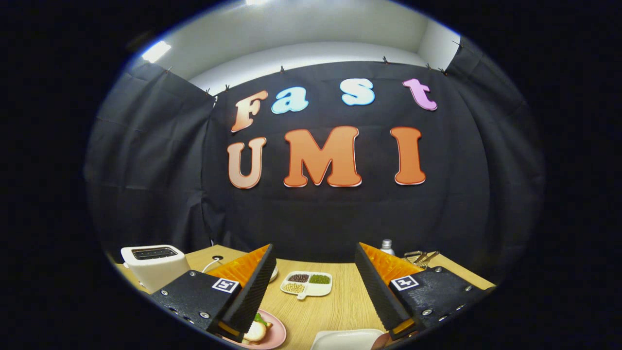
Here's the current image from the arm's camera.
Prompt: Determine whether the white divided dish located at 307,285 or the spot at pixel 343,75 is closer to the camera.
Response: That would be the white divided dish located at 307,285.

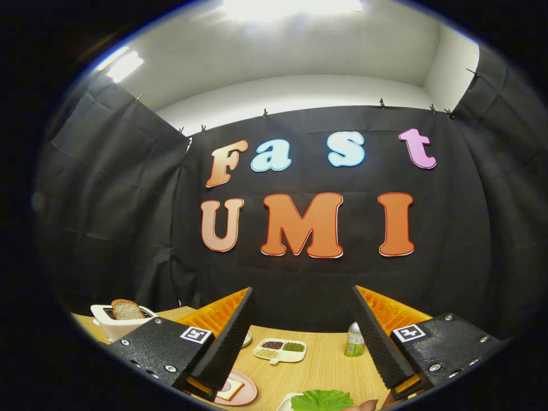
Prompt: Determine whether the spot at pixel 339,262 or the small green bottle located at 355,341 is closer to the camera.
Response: That would be the small green bottle located at 355,341.

